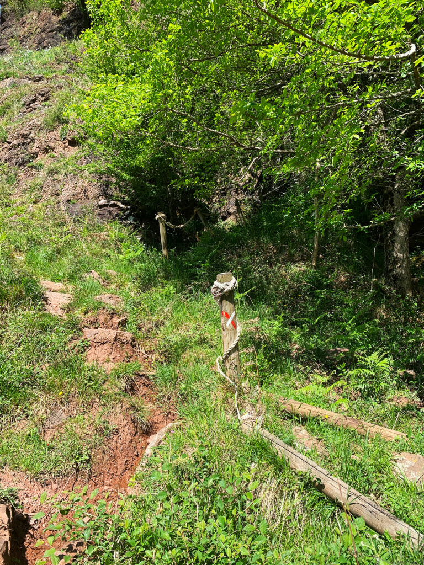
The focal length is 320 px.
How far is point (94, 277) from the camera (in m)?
5.588
